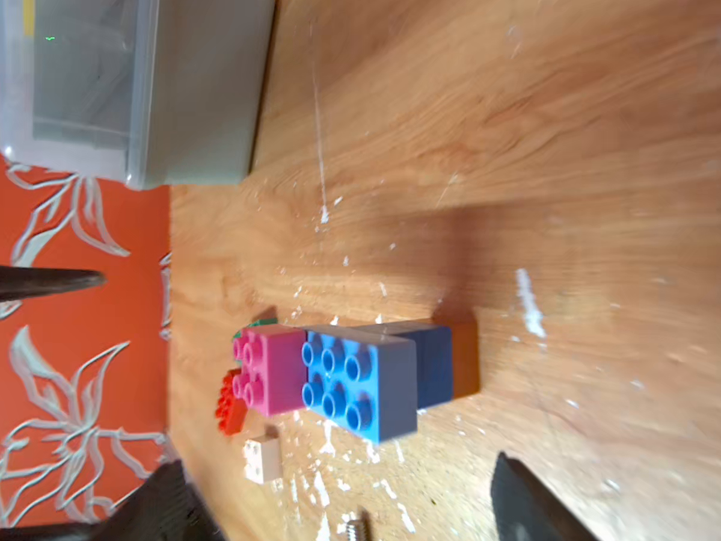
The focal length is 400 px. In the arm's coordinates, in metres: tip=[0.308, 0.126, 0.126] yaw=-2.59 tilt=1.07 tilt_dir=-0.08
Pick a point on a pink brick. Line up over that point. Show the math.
Pink brick: at (268, 347)
Where the gripper would land: (578, 407)
Offset right in the picture ≈ -0.076 m
Offset up in the picture ≈ 0.020 m
Picture right, in the arm's axes = (cos(yaw), sin(yaw)) = (cos(-2.59), sin(-2.59)) = (-0.852, -0.524)
Picture up, in the arm's axes = (-sin(yaw), cos(yaw)) = (0.524, -0.852)
Move = offset right × picture right + offset up × picture up = -0.076 × (-0.852, -0.524) + 0.020 × (0.524, -0.852) = (0.075, 0.023) m
New position = tip + move = (0.308, 0.126) + (0.075, 0.023) = (0.383, 0.149) m
Distance to move = √(0.075² + 0.023²) = 0.078 m
Lined up already (within 0.02 m)? 0.078 ≥ 0.02, so no
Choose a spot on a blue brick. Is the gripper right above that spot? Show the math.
Blue brick: at (360, 387)
Where the gripper would land: (578, 407)
Offset right in the picture ≈ -0.038 m
Offset up in the picture ≈ 0.009 m
Picture right, in the arm's axes = (cos(yaw), sin(yaw)) = (cos(-2.59), sin(-2.59)) = (-0.852, -0.524)
Picture up, in the arm's axes = (-sin(yaw), cos(yaw)) = (0.524, -0.852)
Move = offset right × picture right + offset up × picture up = -0.038 × (-0.852, -0.524) + 0.009 × (0.524, -0.852) = (0.037, 0.012) m
New position = tip + move = (0.308, 0.126) + (0.037, 0.012) = (0.345, 0.138) m
Distance to move = √(0.037² + 0.012²) = 0.039 m
Lined up (within 0.02 m)? 0.039 ≥ 0.02, so no
